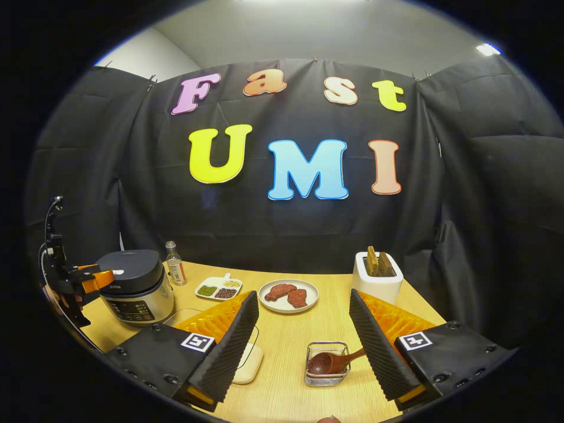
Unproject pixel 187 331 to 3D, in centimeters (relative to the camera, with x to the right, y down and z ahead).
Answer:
(-5.5, 7.2, 7.3)

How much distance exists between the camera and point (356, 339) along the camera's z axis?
12.91 inches

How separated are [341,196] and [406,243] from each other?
468mm

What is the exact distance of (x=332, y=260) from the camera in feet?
2.778

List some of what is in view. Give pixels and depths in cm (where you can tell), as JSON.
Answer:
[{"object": "white toaster", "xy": [377, 281], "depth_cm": 38.6}, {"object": "wire chopstick holder", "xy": [325, 365]}, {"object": "counter", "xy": [331, 320], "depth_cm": 42.8}]

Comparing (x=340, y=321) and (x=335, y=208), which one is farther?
(x=335, y=208)

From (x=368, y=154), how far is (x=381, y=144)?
0.104 m

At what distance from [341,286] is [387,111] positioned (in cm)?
104.1

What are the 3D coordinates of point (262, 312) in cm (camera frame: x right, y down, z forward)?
(-6.6, 33.9, 48.6)

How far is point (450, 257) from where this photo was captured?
630 millimetres

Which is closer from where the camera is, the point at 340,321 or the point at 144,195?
the point at 340,321

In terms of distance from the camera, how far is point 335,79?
2.598ft

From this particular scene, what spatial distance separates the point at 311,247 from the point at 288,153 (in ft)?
1.645

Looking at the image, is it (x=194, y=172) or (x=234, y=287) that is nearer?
(x=234, y=287)

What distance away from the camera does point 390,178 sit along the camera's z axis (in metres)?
0.805

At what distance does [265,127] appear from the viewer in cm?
81.6

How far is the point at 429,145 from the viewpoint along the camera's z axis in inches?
30.92

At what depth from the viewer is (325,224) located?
83.2 centimetres
